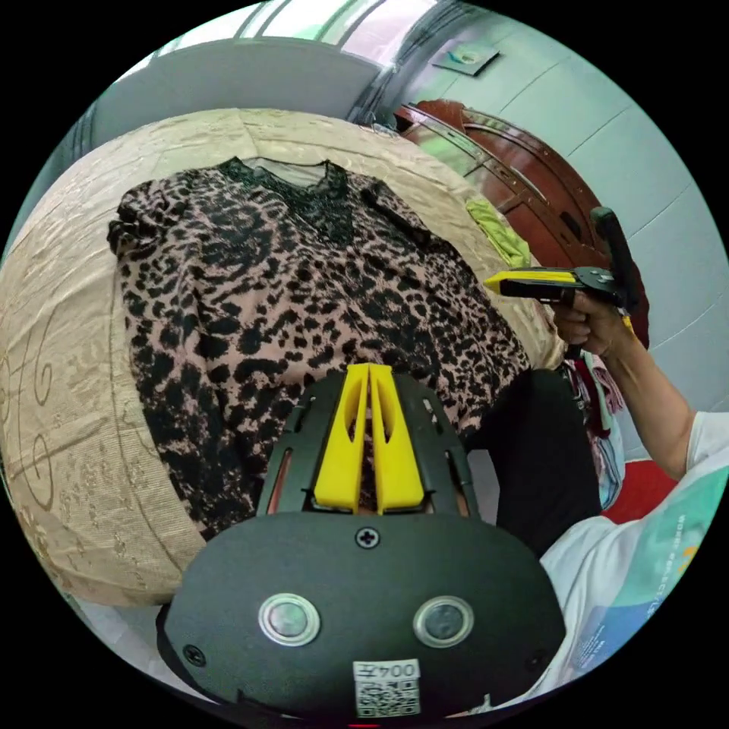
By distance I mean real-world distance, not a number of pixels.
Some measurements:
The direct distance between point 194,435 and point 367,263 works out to 32.0 centimetres.
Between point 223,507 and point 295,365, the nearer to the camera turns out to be point 223,507.
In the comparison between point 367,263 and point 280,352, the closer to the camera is point 280,352.
